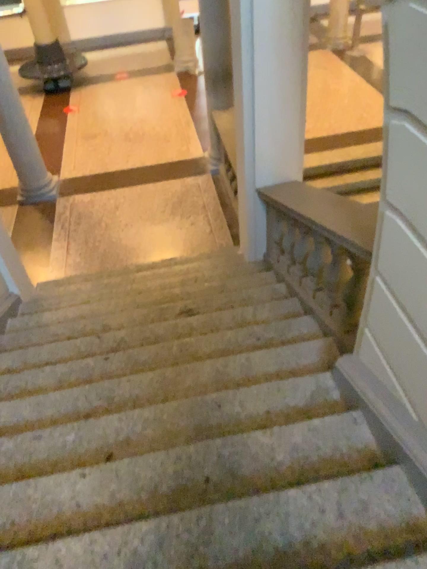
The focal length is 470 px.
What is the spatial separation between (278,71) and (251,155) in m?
0.65

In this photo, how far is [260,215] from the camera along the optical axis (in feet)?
13.7

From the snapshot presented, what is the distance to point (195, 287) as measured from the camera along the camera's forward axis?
429 cm

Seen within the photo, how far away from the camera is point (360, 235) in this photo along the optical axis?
7.39 feet

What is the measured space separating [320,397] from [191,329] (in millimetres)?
1300

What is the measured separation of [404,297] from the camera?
1.56 meters

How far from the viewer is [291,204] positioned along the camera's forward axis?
10.3 ft

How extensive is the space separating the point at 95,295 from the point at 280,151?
7.10 feet

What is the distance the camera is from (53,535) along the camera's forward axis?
70.8 inches

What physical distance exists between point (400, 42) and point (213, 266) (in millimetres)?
3531

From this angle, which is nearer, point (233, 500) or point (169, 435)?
point (233, 500)

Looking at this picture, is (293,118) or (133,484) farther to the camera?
(293,118)

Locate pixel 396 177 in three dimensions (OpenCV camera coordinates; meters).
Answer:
(0.59, -0.32, 1.51)

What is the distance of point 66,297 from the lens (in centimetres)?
456

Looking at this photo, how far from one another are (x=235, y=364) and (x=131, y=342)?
88 cm

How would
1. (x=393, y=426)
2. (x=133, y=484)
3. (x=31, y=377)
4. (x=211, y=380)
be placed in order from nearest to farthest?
(x=393, y=426) < (x=133, y=484) < (x=211, y=380) < (x=31, y=377)

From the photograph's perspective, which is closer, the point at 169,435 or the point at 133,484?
the point at 133,484

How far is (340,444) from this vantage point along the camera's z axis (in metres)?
1.98

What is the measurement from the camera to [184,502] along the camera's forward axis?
6.04ft

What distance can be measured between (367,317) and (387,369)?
0.74 feet

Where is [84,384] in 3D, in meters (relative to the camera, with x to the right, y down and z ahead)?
(-0.76, 0.63, 2.81)

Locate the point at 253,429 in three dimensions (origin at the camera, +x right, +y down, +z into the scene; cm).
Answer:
(19, 70, 218)

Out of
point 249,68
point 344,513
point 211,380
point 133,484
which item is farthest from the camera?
point 249,68
